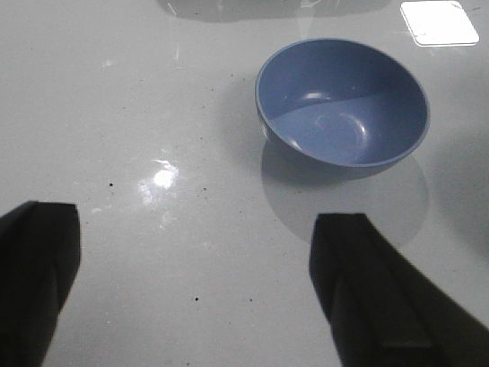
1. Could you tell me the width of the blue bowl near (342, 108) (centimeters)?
13.1 centimeters
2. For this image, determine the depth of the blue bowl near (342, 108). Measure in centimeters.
The camera is 40.5 centimeters from the blue bowl near (342, 108).
